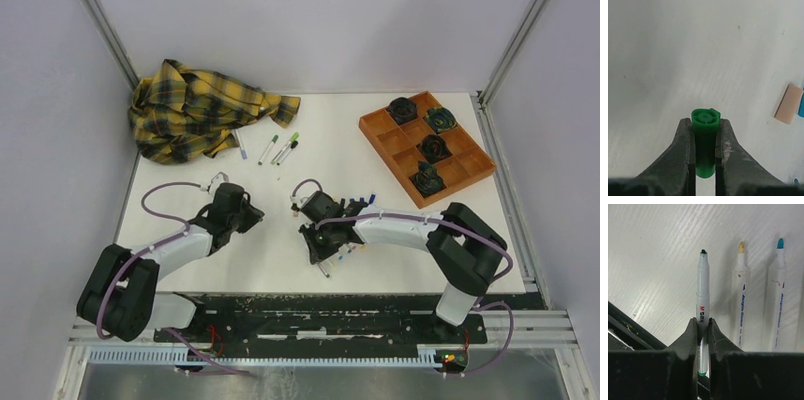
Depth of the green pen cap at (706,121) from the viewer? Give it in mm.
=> 120
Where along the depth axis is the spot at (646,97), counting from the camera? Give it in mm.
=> 164
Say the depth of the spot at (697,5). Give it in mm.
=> 166
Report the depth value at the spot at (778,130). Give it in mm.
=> 236
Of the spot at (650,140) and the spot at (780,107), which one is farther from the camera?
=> spot at (780,107)
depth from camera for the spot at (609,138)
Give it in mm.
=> 159
